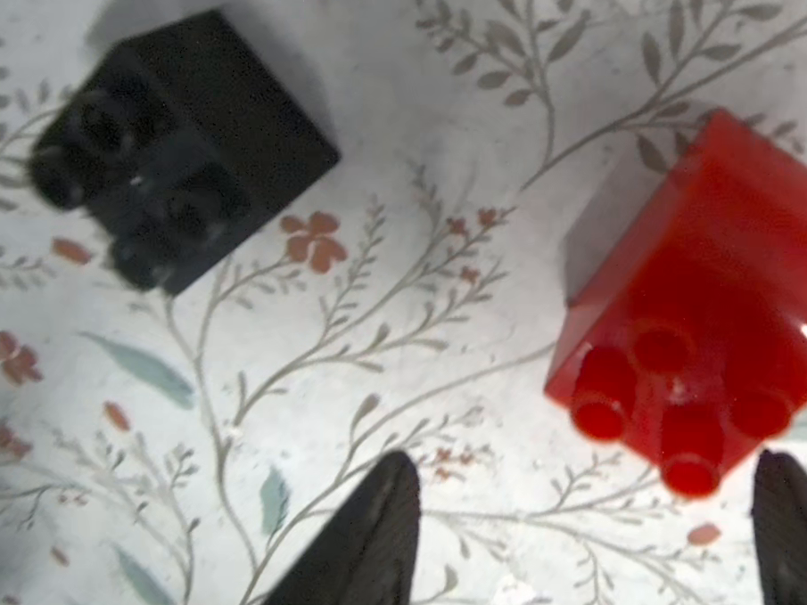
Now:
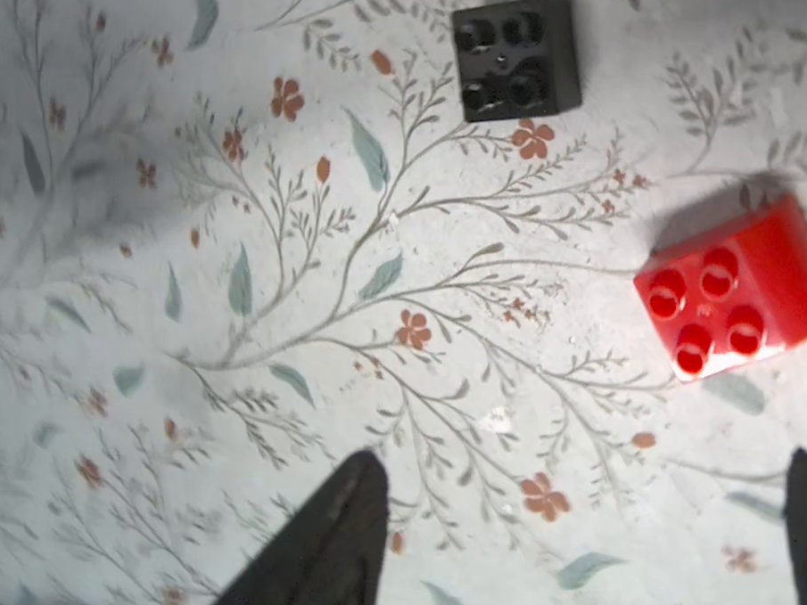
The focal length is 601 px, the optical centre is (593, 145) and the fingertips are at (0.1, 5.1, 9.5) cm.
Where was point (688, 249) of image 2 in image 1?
[609, 281]
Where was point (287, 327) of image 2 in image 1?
[220, 599]
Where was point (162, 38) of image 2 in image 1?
out of view
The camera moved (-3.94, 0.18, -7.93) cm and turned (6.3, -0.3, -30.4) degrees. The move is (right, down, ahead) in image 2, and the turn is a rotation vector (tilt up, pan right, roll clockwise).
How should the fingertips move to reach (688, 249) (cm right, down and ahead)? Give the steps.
Match in image 1: (609, 281)
Lens distortion: small
Without the rotation = (609, 281) rotated by (-6.3, 0.3, 30.4) degrees = (522, 339)
Parallax in x = 522 − 688 = -166 px
Pixels from centre = 522 − 593 = -71 px
Depth = (focal length × move right − pixels from centre × move ahead) ÷ parallax = (601 × (-3.94) − (-71) × (-7.93)) ÷ (-166) = (-2367.94 − 563.03) ÷ (-166) = -2930.97 ÷ (-166) = 17.7 cm
Right of the camera ≈ 2.8 cm
Down from the camera ≈ 2.9 cm
From the fingertips = (right, down, depth) − fingertips = (2.8, 2.9, 17.7) − (0.1, 5.1, 9.5) = (2.7, -2.2, 8.2) cm
Would the fingertips close on that exact spot? no
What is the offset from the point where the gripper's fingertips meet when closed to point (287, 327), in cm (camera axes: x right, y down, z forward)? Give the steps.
Match in image 1: (220, 599)
Lens distortion: small
Without the rotation = (220, 599) rotated by (-6.3, 0.3, 30.4) degrees = (-10, 427)
Parallax in x = -10 − 287 = -297 px
Pixels from centre = -10 − 593 = -603 px
Depth = (focal length × move right − pixels from centre × move ahead) ÷ parallax = (601 × (-3.94) − (-603) × (-7.93)) ÷ (-297) = (-2367.94 − 4781.79) ÷ (-297) = -7149.73 ÷ (-297) = 24.1 cm
Right of the camera ≈ -12.3 cm
Down from the camera ≈ 6.8 cm
From the fingertips = (right, down, depth) − fingertips = (-12.3, 6.8, 24.1) − (0.1, 5.1, 9.5) = (-12.4, 1.7, 14.6) cm
Would the fingertips close on that exact spot? no
